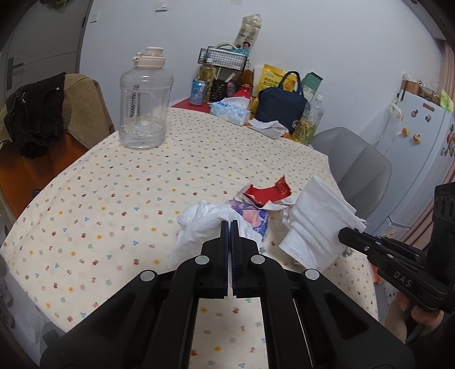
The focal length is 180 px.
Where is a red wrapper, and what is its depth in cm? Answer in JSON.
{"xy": [280, 191], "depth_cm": 32.3}
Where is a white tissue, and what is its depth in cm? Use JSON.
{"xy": [318, 214], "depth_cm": 19.5}
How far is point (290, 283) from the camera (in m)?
0.067
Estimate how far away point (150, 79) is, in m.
0.278
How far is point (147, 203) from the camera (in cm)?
25.3
